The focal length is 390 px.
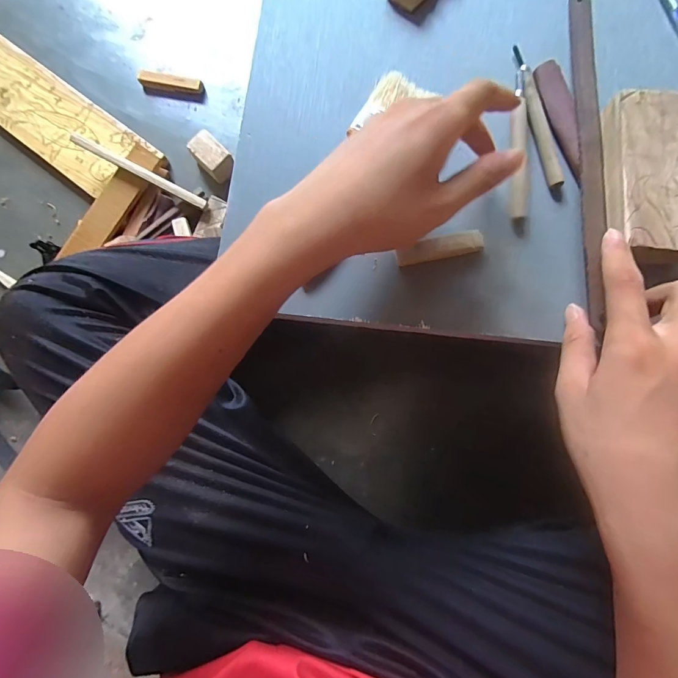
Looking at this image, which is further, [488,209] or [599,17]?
[599,17]

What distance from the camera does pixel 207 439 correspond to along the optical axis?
0.364m

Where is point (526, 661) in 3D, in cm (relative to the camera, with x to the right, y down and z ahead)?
(14.4, 24.7, 30.1)

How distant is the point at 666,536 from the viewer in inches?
7.83

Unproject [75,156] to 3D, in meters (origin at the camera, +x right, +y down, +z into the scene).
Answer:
(-0.394, -0.274, 0.587)

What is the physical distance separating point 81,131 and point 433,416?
2.173ft

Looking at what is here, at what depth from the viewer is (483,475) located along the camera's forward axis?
46.6 cm

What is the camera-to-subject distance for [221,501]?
14.40 inches

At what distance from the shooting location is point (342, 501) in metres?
0.380

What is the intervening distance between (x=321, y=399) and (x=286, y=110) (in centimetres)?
34.2

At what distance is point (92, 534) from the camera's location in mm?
239

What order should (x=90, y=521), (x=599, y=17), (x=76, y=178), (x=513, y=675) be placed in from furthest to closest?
(x=76, y=178) → (x=599, y=17) → (x=513, y=675) → (x=90, y=521)

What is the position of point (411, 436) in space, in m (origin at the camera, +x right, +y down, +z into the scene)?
(0.095, 0.127, 0.511)

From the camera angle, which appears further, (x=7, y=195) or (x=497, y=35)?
(x=7, y=195)

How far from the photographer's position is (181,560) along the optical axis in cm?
37.0

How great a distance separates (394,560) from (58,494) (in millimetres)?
259

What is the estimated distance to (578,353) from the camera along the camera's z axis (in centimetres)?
25.9

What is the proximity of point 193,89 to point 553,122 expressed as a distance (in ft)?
1.810

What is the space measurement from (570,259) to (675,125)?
4.63 inches

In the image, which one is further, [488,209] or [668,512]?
[488,209]

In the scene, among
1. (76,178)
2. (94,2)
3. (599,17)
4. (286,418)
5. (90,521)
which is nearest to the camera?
(90,521)

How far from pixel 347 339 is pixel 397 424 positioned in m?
0.131

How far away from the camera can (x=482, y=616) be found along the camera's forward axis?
31.8 cm
